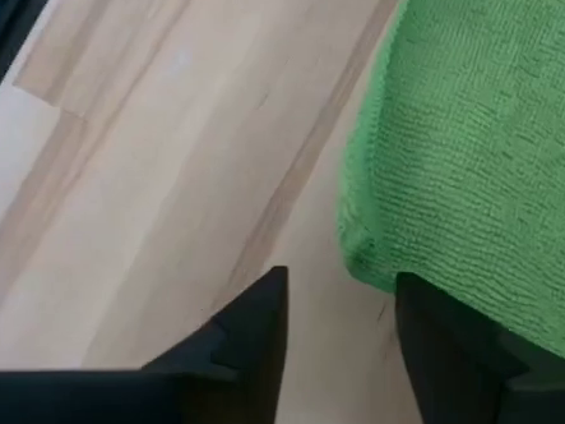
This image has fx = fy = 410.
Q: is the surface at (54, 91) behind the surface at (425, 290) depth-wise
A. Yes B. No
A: A. Yes
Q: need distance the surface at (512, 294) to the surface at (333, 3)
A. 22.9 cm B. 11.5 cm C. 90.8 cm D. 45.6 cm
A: B. 11.5 cm
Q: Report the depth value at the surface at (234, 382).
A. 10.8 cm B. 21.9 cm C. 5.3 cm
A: C. 5.3 cm
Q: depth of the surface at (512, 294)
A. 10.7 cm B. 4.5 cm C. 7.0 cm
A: A. 10.7 cm
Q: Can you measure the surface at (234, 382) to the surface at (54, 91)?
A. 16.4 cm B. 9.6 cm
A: A. 16.4 cm
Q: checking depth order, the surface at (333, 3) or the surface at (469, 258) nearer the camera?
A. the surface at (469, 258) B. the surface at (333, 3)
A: A. the surface at (469, 258)
